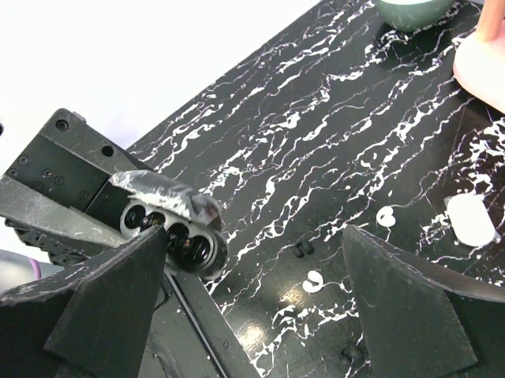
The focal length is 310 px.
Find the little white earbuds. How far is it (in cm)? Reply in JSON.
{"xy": [386, 216], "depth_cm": 42.1}
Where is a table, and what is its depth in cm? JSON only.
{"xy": [316, 118], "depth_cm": 55.1}
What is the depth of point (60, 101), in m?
0.583
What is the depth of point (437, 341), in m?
0.072
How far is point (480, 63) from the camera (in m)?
0.468
